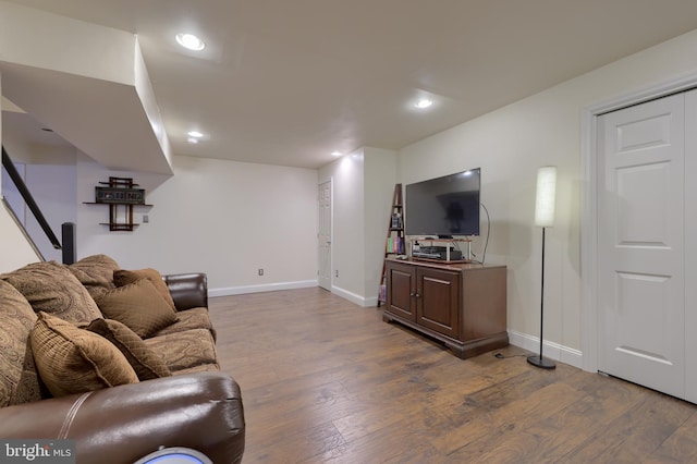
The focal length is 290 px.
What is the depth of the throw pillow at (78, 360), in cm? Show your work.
Edge pixels: (37, 370), (134, 370)
Physical size ≈ 27.0 cm
Size in pixels = 134 − 37 = 97 px
Depth = focal length × physical size / size in pixels = 290 × 27.0 / 97 = 80.7 cm
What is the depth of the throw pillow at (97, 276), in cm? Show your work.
Edge pixels: (80, 282), (117, 263)
Physical size ≈ 26.5 cm
Size in pixels = √((117 − 80)² + (282 − 263)²) = 42 px
Depth = focal length × physical size / size in pixels = 290 × 26.5 / 42 = 183.0 cm
